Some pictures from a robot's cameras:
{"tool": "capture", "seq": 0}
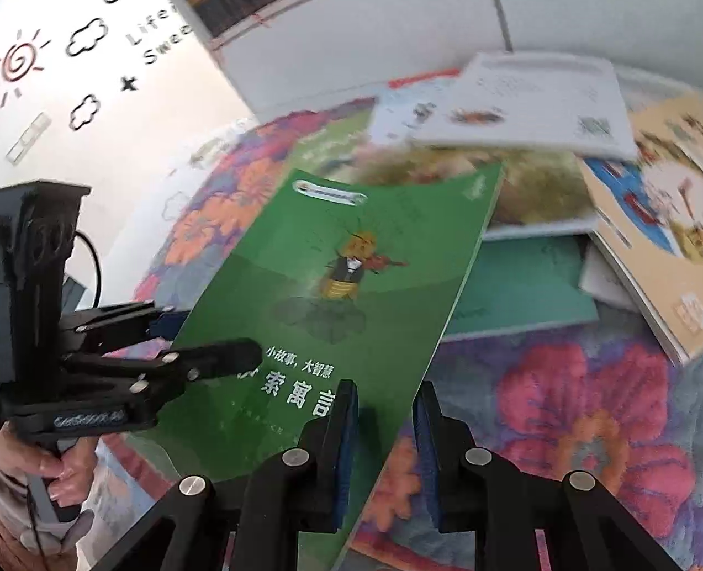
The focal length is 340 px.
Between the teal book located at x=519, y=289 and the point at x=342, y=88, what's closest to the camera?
teal book located at x=519, y=289
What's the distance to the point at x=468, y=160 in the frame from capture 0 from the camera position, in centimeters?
21.1
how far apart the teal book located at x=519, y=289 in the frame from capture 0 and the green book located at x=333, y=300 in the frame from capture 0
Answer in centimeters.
10.5
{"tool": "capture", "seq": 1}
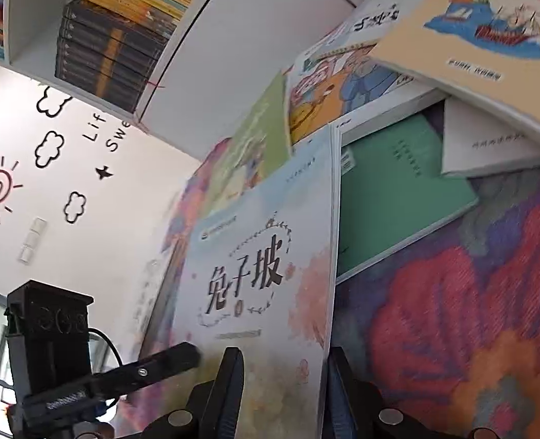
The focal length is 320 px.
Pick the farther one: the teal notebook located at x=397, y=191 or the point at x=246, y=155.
point at x=246, y=155
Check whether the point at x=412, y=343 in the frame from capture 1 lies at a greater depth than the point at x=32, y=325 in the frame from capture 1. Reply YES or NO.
NO
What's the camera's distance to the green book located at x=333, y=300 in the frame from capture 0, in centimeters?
16.5
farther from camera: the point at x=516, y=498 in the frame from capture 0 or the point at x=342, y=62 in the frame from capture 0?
point at x=342, y=62 in the frame from capture 0
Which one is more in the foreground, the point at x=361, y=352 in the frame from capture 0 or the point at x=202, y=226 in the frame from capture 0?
point at x=361, y=352 in the frame from capture 0
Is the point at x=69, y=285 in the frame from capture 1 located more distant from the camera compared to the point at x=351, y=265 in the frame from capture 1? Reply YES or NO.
YES
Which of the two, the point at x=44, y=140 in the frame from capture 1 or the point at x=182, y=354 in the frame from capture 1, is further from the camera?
point at x=44, y=140 in the frame from capture 1
